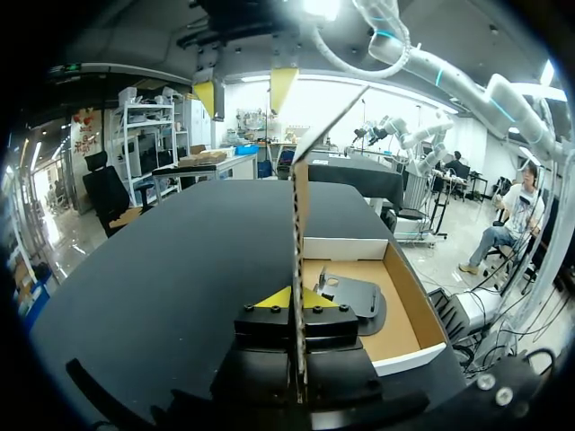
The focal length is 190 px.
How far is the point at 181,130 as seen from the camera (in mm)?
2853

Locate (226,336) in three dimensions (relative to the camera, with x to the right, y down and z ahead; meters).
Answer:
(-0.077, 0.128, 0.173)

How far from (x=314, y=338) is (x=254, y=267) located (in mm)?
231

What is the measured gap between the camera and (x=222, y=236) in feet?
1.20

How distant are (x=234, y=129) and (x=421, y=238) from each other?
469.0 centimetres

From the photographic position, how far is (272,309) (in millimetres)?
79

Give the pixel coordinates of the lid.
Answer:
(296, 206)

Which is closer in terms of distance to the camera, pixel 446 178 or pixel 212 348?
pixel 212 348

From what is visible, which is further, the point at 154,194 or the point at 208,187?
the point at 154,194

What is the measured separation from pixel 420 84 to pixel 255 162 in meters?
4.23

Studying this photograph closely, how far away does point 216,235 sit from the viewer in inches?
14.48

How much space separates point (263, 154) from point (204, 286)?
4282 millimetres

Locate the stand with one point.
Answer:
(352, 301)

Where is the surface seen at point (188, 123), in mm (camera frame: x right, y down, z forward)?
(-2113, -1936, 2915)

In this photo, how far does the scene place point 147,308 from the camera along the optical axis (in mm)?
182

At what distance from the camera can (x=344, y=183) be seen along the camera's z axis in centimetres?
118.2

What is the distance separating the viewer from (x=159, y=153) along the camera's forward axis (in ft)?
7.95

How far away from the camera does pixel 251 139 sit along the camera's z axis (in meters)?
4.32

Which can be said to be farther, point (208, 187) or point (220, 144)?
point (220, 144)
